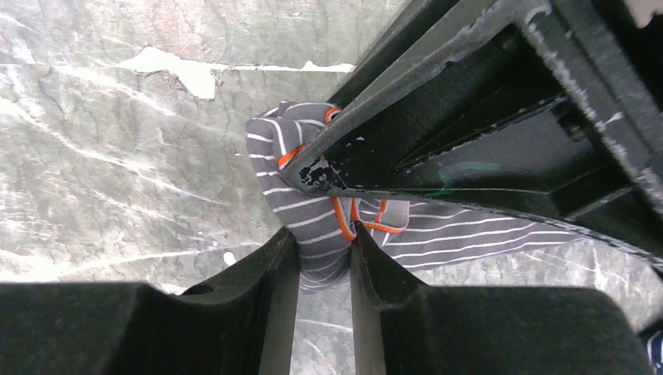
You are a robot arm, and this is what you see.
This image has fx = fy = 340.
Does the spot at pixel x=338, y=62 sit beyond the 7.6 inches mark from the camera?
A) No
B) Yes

A

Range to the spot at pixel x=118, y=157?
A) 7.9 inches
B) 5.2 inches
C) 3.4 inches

B

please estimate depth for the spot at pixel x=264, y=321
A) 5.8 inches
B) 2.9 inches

B

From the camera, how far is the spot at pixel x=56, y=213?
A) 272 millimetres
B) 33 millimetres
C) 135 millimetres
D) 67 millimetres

C

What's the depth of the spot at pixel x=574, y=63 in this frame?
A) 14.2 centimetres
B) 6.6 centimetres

B

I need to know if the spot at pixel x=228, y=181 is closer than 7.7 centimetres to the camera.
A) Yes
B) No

B

